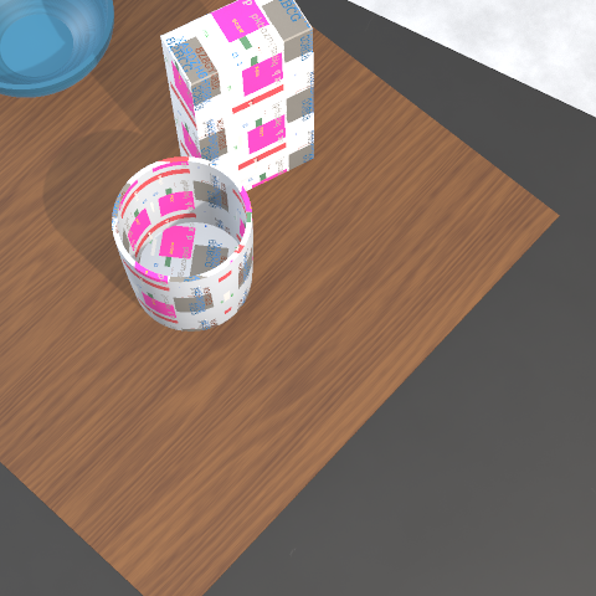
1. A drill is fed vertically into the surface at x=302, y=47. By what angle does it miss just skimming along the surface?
around 0°
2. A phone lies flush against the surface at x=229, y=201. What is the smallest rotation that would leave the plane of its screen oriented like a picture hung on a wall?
around 2°
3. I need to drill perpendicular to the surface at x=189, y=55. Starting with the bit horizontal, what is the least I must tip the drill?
around 90°
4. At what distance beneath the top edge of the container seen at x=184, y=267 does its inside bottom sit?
around 7 cm
